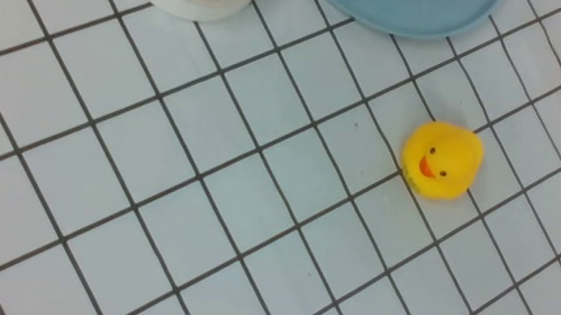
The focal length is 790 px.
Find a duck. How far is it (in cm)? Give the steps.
Pixel: (441, 161)
Opposite edges: (401, 145), (475, 175)
Span in pixels = sqrt((475 - 401)^2 + (175 - 145)^2) = 80 px
Real span: about 4.6 cm
Distance = focal length * real span / span in pixels = 790 * 4.6 / 80 = 45.4 cm
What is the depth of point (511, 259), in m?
0.503
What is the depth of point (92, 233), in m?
0.394
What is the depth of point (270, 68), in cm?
45.5
